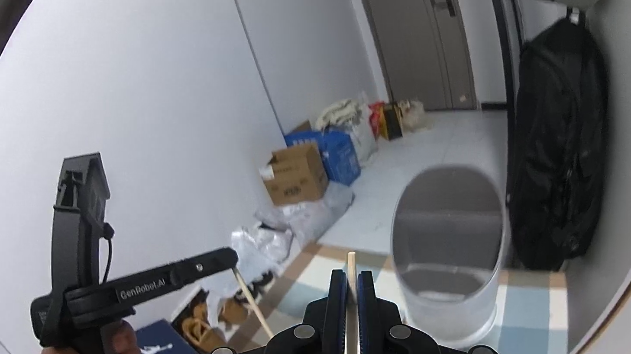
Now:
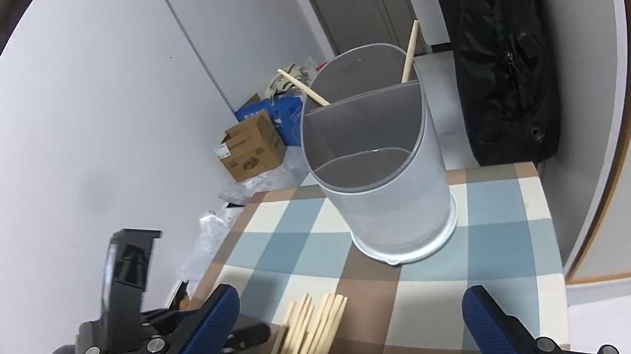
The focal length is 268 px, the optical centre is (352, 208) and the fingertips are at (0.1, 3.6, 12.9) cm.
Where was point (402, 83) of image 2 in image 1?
[488, 215]
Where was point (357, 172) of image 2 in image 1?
[433, 282]
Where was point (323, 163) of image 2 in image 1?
[406, 265]
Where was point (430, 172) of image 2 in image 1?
[493, 291]
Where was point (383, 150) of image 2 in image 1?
[460, 272]
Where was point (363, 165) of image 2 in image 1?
[440, 279]
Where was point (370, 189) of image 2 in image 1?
[443, 301]
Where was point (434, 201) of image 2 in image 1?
[485, 311]
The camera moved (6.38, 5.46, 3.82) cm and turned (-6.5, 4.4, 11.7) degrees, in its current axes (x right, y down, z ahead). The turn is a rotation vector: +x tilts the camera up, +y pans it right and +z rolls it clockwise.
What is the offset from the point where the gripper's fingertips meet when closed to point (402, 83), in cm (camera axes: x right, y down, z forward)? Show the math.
In image 1: (488, 215)
Lens distortion: too large to triangulate
Depth by eye ≈ 18.9 cm
Right of the camera ≈ 3.8 cm
Down from the camera ≈ -9.7 cm
Offset = (right, down, depth) − fingertips = (3.8, -9.7, 18.9) − (0.1, 3.6, 12.9) = (3.7, -13.3, 6.0) cm
Between the fingers? no
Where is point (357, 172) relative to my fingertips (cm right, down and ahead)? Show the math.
In image 1: (433, 282)
Lens distortion: too large to triangulate
Depth by eye ≈ 20.3 cm
Right of the camera = (x − centre x) × depth ÷ focal length = (357 − 352) × 20.3 ÷ 268 = 0.4 cm
Down from the camera = (y − centre y) × depth ÷ focal length = (172 − 208) × 20.3 ÷ 268 = -2.7 cm
Offset = (right, down, depth) − fingertips = (0.4, -2.7, 20.3) − (0.1, 3.6, 12.9) = (0.3, -6.3, 7.4) cm
Between the fingers? no
